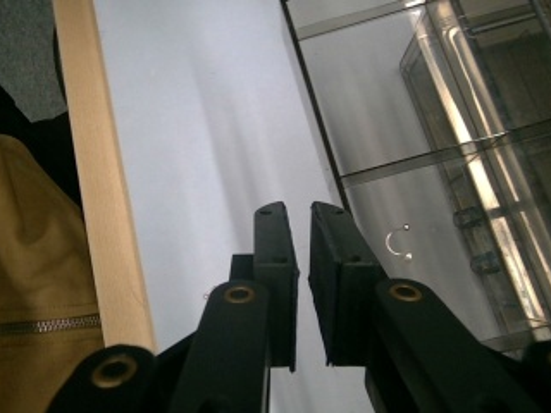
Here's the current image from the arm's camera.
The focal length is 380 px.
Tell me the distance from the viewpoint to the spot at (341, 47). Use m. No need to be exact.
0.25 m

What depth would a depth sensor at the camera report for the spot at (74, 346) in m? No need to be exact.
0.23 m

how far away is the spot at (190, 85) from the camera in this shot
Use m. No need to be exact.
0.24 m

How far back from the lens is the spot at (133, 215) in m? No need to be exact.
0.22 m

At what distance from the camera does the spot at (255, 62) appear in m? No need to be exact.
0.24 m

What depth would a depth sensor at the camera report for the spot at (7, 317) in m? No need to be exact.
0.22 m

